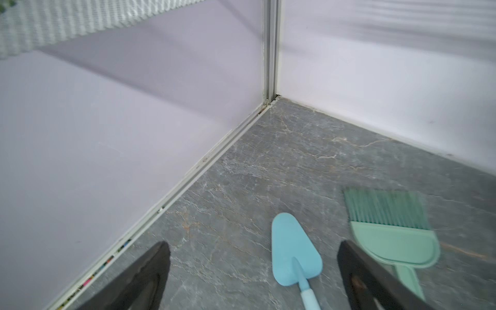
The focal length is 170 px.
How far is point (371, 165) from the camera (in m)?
0.368
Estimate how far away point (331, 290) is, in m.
0.240
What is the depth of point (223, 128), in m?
0.472
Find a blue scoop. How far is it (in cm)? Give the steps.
Location: (297, 260)
Endpoints: (272, 261), (322, 261)
Size in the image = 322 − 272 = 50 px
Actual size ≈ 7.3 cm
Depth = focal length × actual size / size in the image = 170 × 7.3 / 50 = 24.8 cm
